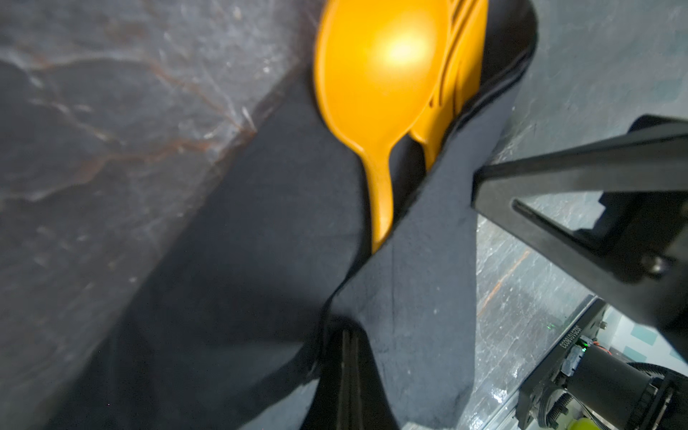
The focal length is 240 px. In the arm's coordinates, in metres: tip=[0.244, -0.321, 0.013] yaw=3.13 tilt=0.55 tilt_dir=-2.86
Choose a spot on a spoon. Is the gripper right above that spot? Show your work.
Spoon: pixel (381, 43)
Where the gripper would land: (346, 346)
Gap right in the image ≈ 0.006 m
Gap up in the image ≈ 0.096 m
Image right, in the arm's axes = (cos(yaw), sin(yaw)) = (cos(3.13), sin(3.13)) = (-1.000, 0.012)
Image up, in the arm's axes = (-sin(yaw), cos(yaw)) = (-0.012, -1.000)
Move = gap right × image right + gap up × image up = 0.006 × (-1.000, 0.012) + 0.096 × (-0.012, -1.000) = (-0.007, -0.096) m
Goal = tip + move = (0.244, -0.321) + (-0.007, -0.096) = (0.237, -0.417) m
Length of the move = √((-0.007)² + (-0.096)²) = 0.096 m
Lined up (within 0.02 m)? 0.096 ≥ 0.02, so no
